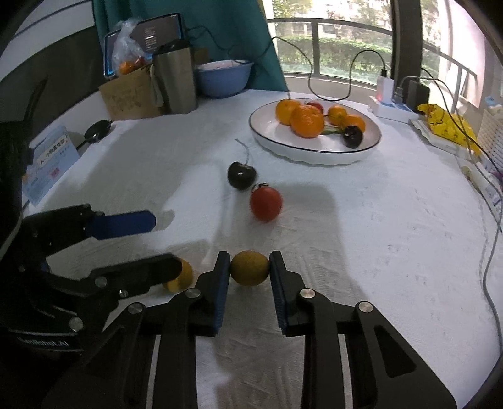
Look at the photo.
- Find the distance between the charger and the camera. Use cm. Roughly is fine.
- Along the camera's viewing axis, the charger is 27 centimeters out.
- Please compute the straight-line distance between the blue bowl at pixel (224, 77) and the red tomato at pixel (266, 202). Use cm. Roughly is fine.
- Going straight from the blue bowl to the red tomato covers 35 centimeters.
- Which is the more distant of the cardboard box and the dark cherry?
- Of the cardboard box and the dark cherry, the one sitting further away is the cardboard box.
- Quick one: is the dark cherry under 6 centimeters wide?
- Yes.
- What's the camera depth reading for the steel tumbler? Use cm. Roughly is fine.
- The estimated depth of the steel tumbler from the camera is 31 centimeters.
- How much distance separates the camera from the small yellow-brown fruit? Use cm. Roughly is fine.
- The small yellow-brown fruit appears at a camera distance of 11 centimeters.
- Let me know the depth of the white plate. Use cm. Roughly is fine.
- The scene depth at the white plate is 25 centimeters.
